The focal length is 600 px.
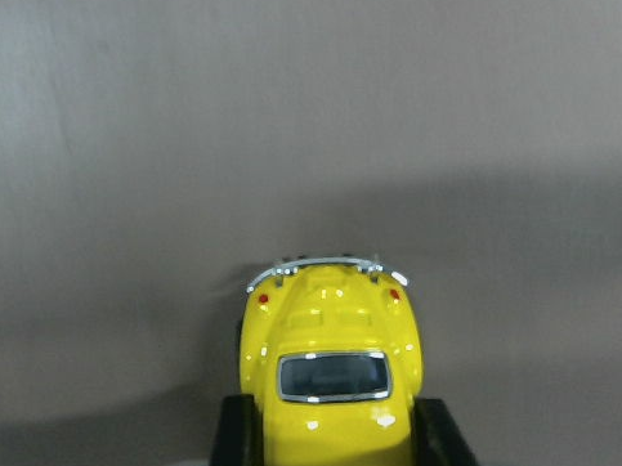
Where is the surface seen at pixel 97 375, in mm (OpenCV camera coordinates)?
(-61, 41, 169)

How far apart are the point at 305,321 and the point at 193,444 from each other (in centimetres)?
6.0

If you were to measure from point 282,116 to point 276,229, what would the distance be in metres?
0.030

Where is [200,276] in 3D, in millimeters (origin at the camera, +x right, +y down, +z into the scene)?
(-31, 12, 164)

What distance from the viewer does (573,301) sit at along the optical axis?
6.64 inches

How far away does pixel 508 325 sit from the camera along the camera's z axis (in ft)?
0.555

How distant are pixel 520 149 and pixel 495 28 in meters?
0.032

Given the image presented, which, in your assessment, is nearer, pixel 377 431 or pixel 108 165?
pixel 377 431

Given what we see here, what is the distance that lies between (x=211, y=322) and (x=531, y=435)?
0.319ft

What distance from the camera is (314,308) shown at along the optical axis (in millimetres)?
145

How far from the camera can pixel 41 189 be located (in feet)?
0.520

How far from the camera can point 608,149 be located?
0.528ft

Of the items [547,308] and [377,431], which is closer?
[377,431]

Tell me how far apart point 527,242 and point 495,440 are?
5.8 centimetres

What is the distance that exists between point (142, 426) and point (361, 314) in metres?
0.076

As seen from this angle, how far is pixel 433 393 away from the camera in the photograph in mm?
172

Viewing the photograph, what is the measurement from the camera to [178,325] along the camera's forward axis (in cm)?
16.6

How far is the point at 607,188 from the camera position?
0.535 ft

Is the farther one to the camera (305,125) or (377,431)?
(305,125)

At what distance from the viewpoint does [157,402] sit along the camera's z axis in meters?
0.171

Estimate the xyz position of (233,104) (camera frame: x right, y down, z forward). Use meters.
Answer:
(-0.020, -0.034, 0.156)
